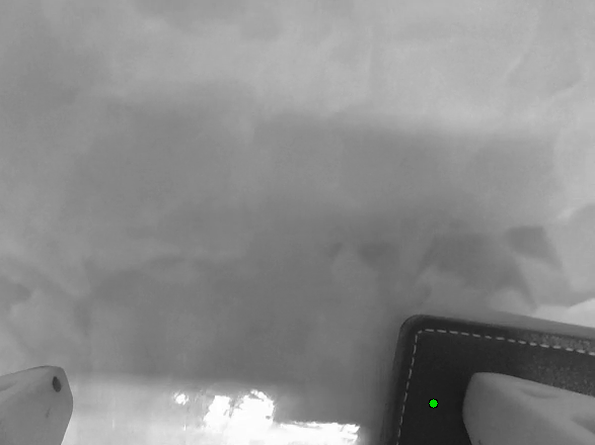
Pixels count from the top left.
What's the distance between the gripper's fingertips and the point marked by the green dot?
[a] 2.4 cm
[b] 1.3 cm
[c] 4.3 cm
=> c
